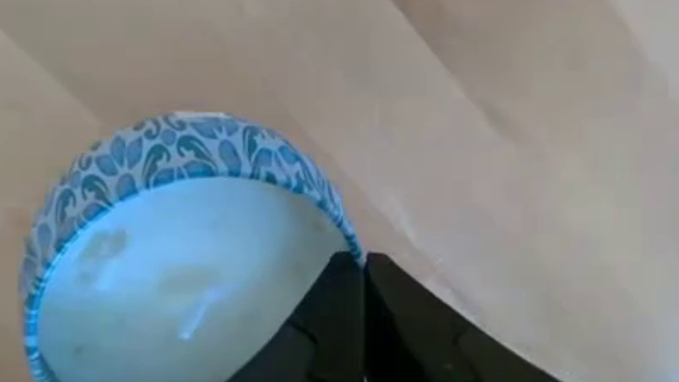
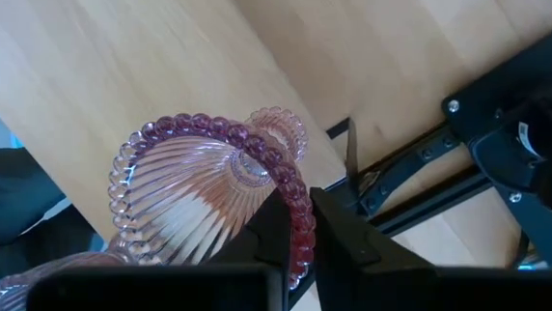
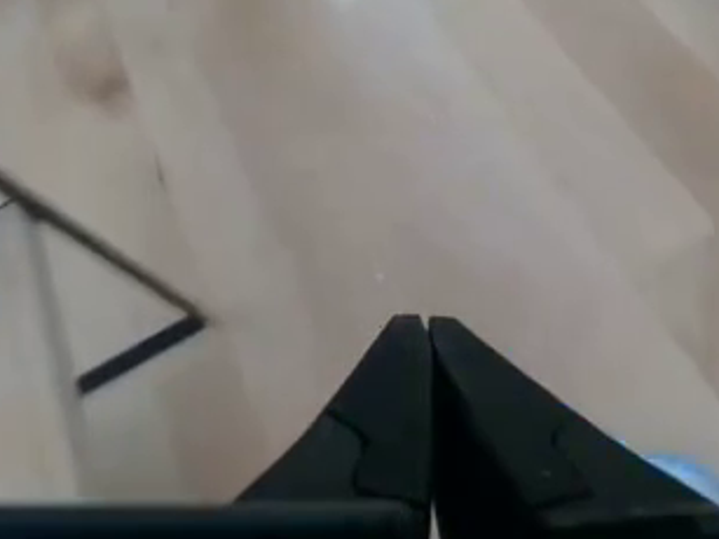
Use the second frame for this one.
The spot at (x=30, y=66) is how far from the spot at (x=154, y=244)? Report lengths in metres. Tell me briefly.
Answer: Close to 0.188 m.
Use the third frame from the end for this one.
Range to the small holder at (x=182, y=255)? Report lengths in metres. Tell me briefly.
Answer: Roughly 0.111 m.
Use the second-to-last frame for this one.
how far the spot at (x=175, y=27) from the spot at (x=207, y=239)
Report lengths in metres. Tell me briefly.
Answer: 0.129 m or so.
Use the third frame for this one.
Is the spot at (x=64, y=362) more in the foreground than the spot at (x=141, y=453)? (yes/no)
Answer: Yes
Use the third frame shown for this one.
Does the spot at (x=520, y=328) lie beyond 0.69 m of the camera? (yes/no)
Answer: No
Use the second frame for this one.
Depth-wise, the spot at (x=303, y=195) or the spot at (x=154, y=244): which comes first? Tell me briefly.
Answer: The spot at (x=303, y=195) is closer to the camera.
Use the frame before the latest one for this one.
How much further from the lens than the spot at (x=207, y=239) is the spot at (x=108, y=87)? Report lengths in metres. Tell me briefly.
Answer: That's about 0.082 m.
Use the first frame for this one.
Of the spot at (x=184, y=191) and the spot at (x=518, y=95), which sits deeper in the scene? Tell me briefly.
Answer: The more distant is the spot at (x=518, y=95).
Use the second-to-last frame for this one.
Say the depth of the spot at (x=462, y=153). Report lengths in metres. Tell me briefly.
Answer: 0.307 m or so.
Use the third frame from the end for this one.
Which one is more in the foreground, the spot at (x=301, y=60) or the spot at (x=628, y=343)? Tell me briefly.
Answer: The spot at (x=301, y=60) is nearer.
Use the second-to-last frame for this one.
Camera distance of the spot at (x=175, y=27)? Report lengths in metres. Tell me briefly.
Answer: Looks like 0.184 m.
